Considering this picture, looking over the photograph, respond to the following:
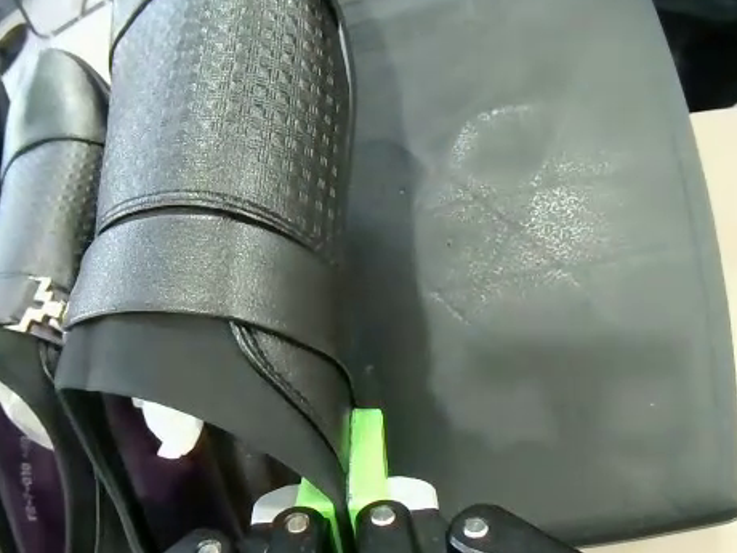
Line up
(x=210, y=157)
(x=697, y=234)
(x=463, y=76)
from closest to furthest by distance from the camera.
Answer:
(x=210, y=157)
(x=697, y=234)
(x=463, y=76)

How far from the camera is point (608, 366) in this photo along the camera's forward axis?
0.21 m

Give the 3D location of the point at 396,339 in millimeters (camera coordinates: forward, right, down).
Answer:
(232, 11, 25)

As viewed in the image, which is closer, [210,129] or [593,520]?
[210,129]

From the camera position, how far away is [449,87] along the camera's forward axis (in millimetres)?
229

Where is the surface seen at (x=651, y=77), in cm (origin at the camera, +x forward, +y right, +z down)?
(20.2, 11.2, -7.8)

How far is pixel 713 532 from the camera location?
0.23 metres

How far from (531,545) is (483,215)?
0.498 ft

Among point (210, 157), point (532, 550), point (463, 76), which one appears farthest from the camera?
point (463, 76)

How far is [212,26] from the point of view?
0.13 metres

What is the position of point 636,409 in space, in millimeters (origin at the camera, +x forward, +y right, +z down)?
(202, 103, 50)

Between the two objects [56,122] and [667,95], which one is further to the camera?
[56,122]

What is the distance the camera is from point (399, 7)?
236 millimetres

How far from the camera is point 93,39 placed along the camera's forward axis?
200.7cm

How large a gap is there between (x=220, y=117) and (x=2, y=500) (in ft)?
0.66

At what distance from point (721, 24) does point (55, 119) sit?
50.4cm

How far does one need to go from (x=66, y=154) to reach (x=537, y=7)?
0.700 ft

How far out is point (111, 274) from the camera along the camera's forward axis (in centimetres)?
11.0

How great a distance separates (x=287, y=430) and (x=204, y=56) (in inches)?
3.37

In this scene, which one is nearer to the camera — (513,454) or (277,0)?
(277,0)

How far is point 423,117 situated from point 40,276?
165mm

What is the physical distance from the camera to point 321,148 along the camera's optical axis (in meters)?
0.13

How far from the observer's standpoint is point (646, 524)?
0.646 feet
